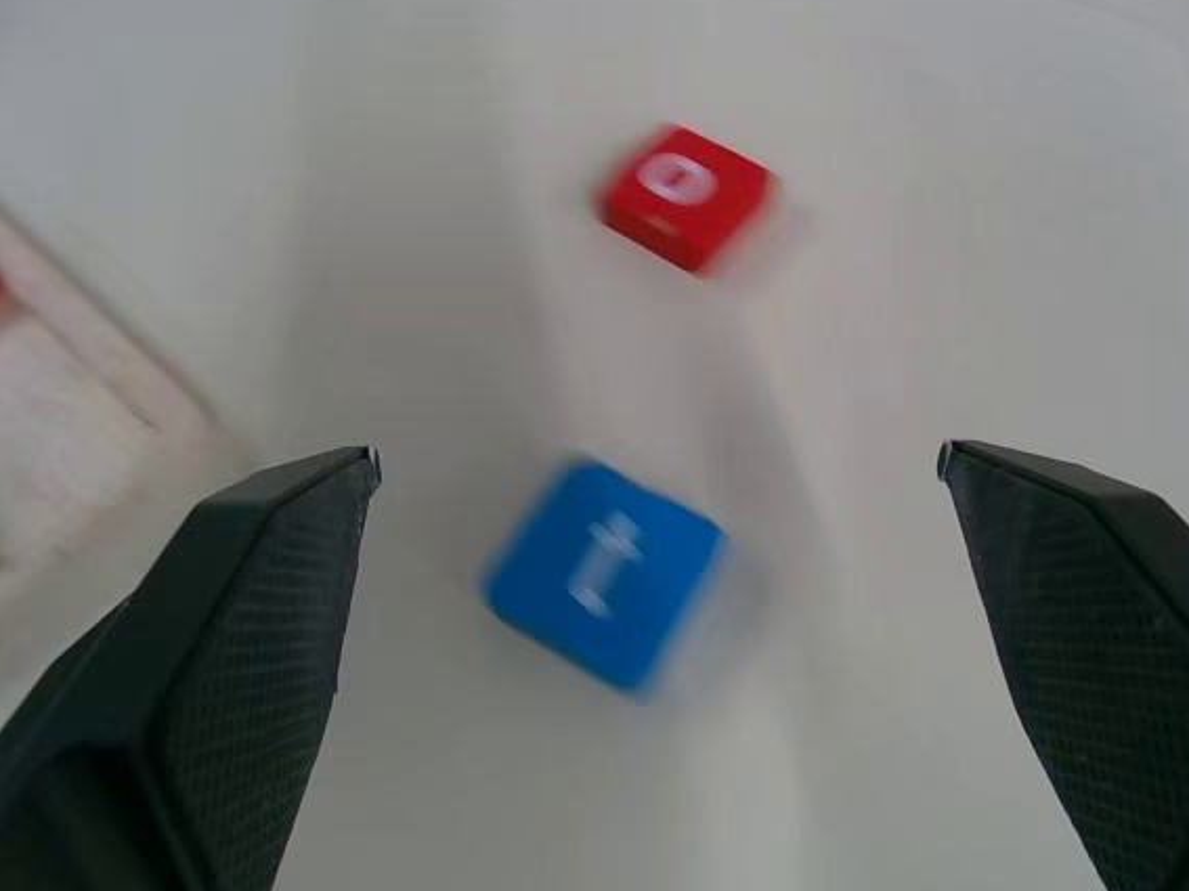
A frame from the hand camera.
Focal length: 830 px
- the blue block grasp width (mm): 30
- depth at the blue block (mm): 132
